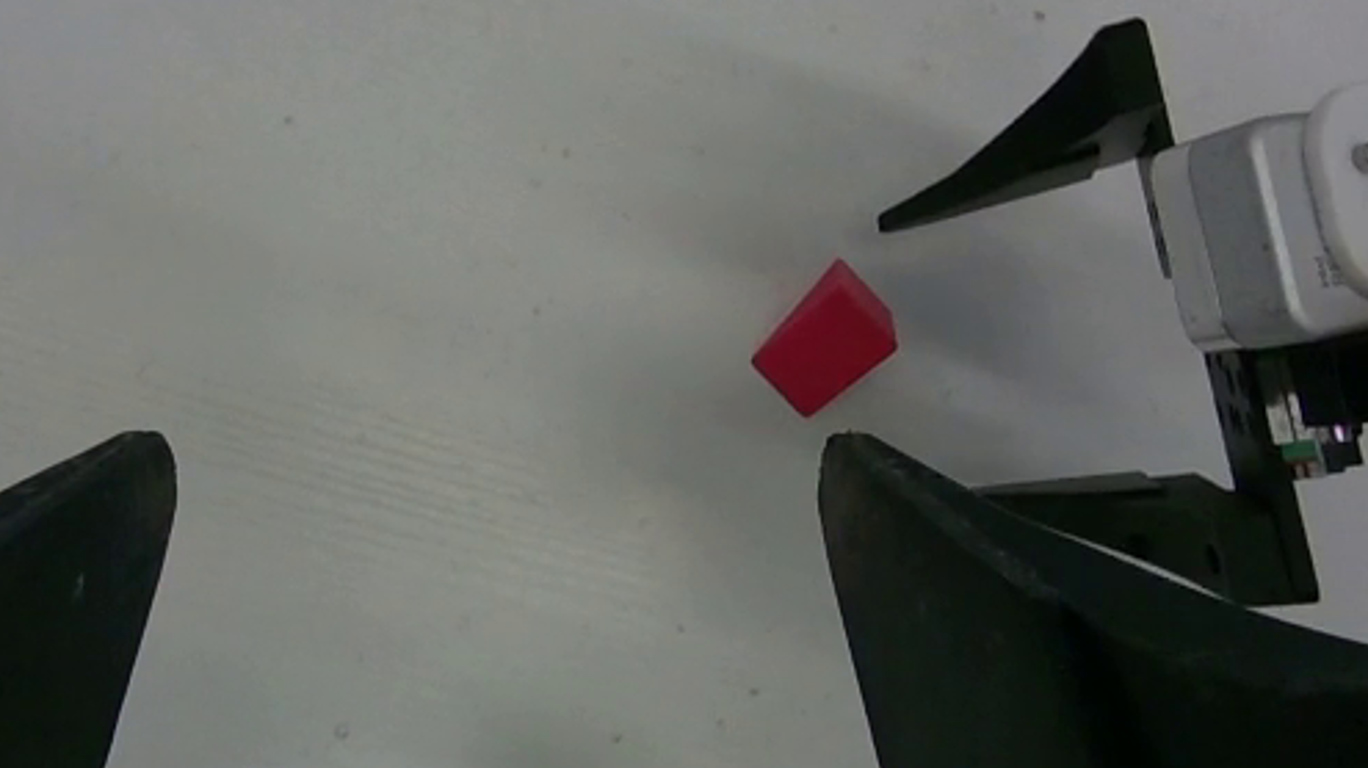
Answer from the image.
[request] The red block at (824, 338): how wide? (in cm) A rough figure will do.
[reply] 3 cm wide.
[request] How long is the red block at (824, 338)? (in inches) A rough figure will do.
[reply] It's 2 in long.
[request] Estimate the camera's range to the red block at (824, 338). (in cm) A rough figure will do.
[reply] 37 cm.
